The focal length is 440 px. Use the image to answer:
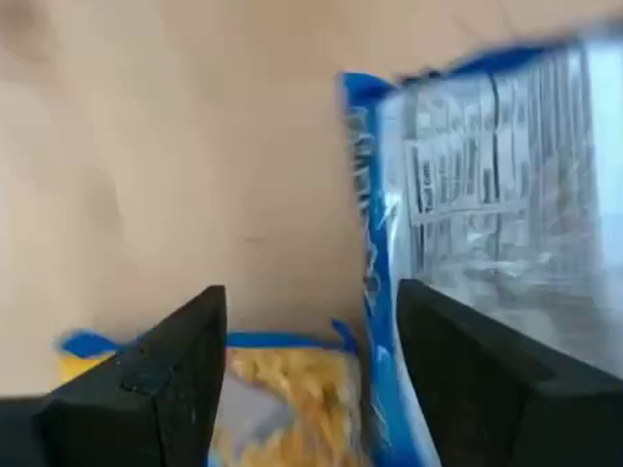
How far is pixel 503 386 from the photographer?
0.068m

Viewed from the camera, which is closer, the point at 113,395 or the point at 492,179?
the point at 113,395

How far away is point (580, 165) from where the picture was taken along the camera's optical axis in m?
0.145

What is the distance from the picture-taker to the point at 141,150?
0.159 meters

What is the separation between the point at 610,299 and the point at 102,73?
0.192m

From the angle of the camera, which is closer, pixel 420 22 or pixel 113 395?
pixel 113 395

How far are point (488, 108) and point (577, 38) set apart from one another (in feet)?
0.113

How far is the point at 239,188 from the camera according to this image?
0.511 ft

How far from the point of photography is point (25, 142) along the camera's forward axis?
16.4 centimetres

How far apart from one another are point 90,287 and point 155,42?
9.6 centimetres

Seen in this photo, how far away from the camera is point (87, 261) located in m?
0.161

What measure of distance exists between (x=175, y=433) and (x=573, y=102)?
5.82 inches

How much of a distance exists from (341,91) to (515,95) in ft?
0.179

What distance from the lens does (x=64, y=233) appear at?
0.162 m

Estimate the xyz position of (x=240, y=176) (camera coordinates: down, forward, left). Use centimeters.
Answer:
(-2.0, 15.6, 2.6)

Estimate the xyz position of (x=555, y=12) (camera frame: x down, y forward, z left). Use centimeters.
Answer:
(-7.0, 14.7, -7.7)

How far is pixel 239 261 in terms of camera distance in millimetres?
155

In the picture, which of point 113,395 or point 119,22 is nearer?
point 113,395

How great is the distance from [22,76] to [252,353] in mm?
142

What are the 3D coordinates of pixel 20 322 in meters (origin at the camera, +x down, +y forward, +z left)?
(0.036, 0.163, 0.116)

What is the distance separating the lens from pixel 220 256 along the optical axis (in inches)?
6.15
